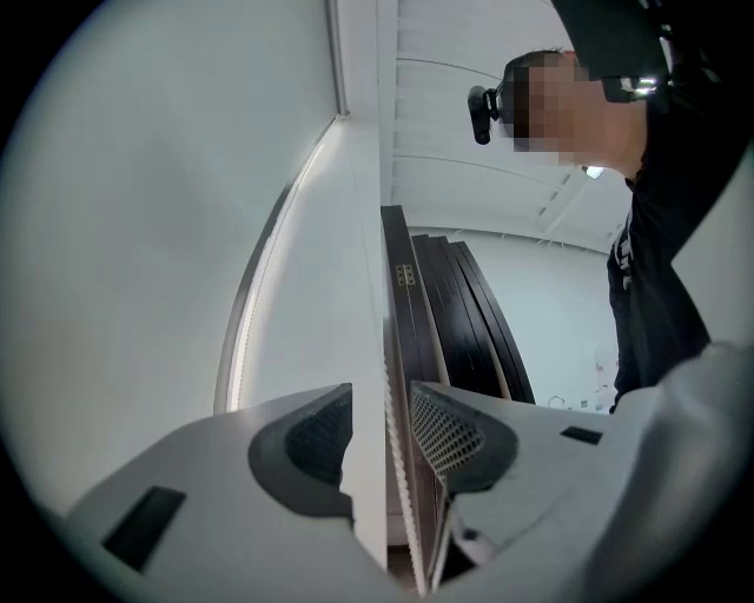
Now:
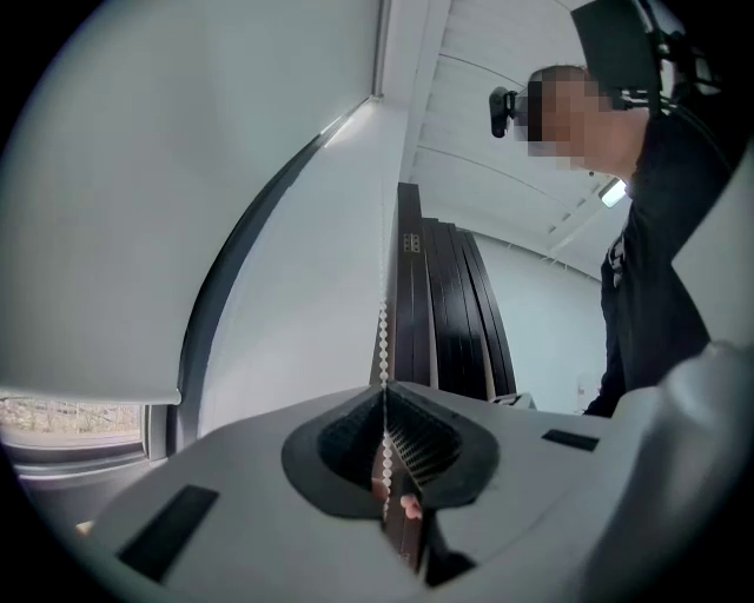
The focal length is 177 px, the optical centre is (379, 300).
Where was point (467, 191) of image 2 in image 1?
[451, 190]
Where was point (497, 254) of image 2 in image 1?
[491, 247]
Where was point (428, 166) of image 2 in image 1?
[408, 173]
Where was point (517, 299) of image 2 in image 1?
[521, 289]
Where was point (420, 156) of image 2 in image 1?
[398, 164]
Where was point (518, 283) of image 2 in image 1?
[519, 272]
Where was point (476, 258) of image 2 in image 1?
[472, 265]
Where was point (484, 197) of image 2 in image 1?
[470, 193]
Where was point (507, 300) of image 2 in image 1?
[511, 292]
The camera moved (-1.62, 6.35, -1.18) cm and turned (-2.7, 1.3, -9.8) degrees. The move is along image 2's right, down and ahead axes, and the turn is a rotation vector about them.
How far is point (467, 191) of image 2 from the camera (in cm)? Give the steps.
In image 1: (451, 190)
Lens distortion: too large to triangulate
Depth by eye: about 143.3 cm
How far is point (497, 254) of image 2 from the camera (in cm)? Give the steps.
In image 1: (491, 247)
Lens distortion: too large to triangulate
Depth by eye: about 171.6 cm
